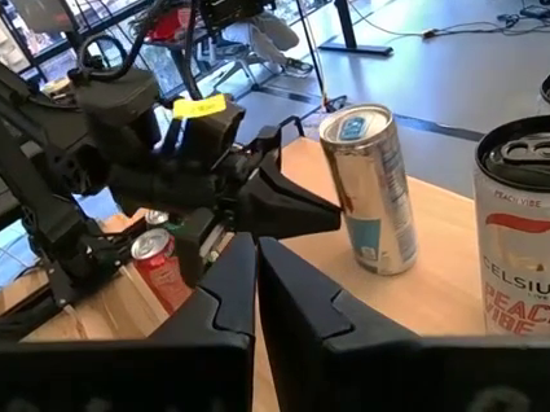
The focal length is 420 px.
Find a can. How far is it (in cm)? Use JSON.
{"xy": [359, 131], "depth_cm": 28.9}
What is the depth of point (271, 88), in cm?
327.8
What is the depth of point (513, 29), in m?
2.616
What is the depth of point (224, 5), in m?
2.285
